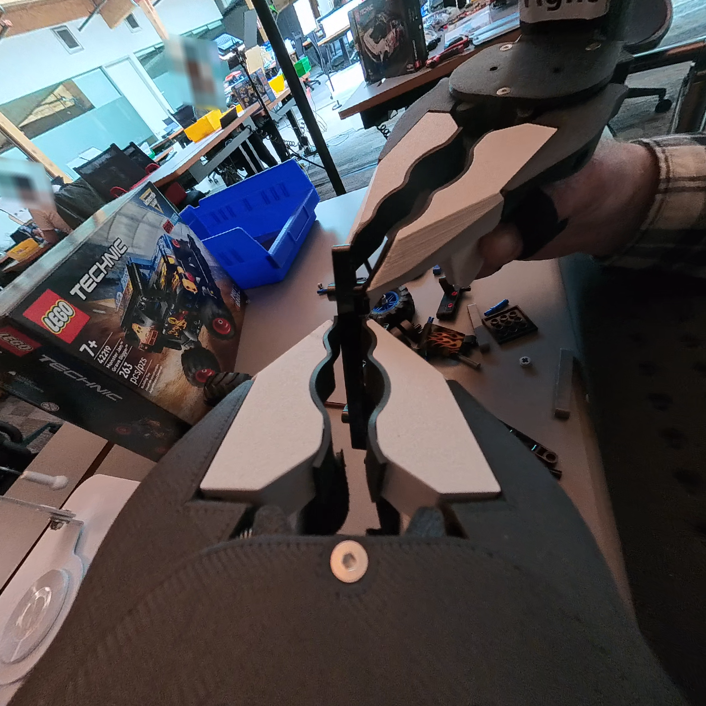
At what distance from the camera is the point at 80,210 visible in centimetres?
279.7

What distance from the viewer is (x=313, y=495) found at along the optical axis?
73 mm

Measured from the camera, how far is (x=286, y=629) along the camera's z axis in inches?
1.65

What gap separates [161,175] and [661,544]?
265.4cm

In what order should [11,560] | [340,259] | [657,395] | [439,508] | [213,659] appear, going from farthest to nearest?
[11,560] → [657,395] → [340,259] → [439,508] → [213,659]

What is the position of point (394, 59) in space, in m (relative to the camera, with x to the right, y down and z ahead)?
(0.180, -1.269, 1.301)

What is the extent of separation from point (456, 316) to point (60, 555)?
45.2cm

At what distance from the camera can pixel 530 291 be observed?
0.897 feet

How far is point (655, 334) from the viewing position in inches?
7.40

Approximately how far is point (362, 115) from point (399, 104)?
0.188m

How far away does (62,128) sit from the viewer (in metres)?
4.785

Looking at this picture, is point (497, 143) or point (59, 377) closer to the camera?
point (497, 143)

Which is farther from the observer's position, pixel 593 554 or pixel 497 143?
pixel 497 143

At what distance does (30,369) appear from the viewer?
209 mm

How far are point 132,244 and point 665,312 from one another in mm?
438

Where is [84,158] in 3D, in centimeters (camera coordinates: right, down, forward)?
(-339.9, -246.0, 378.5)

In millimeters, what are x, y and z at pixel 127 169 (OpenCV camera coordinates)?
(-1891, -1531, 2506)

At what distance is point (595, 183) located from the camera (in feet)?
0.514

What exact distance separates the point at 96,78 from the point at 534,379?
25.681 ft

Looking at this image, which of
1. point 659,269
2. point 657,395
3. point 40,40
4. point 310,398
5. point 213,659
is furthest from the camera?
point 40,40

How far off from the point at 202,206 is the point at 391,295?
525 millimetres

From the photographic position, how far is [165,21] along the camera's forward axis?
4965mm

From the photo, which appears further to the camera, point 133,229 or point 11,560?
point 11,560
